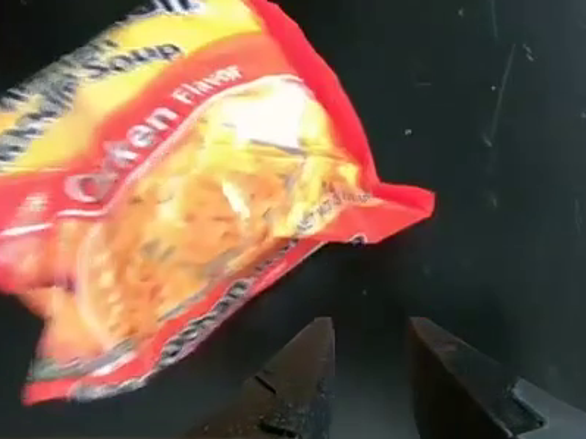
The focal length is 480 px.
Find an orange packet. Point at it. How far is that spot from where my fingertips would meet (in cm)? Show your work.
Where the fingertips would meet: pixel (380, 342), depth ≈ 10.9 cm
Orange packet: pixel (175, 191), depth ≈ 13.2 cm
Forward = object depth - fingertip depth = 13.2 - 10.9 = 2.3 cm
Right of the fingertips ≈ -5.4 cm
Down from the fingertips ≈ -3.7 cm
Total distance = sqrt(forward^2 + right^2 + down^2) = sqrt(2.3^2 + (-5.4)^2 + (-3.7)^2) = 6.9 cm
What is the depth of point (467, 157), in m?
0.172
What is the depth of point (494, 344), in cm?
17.0
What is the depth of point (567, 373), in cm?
16.9
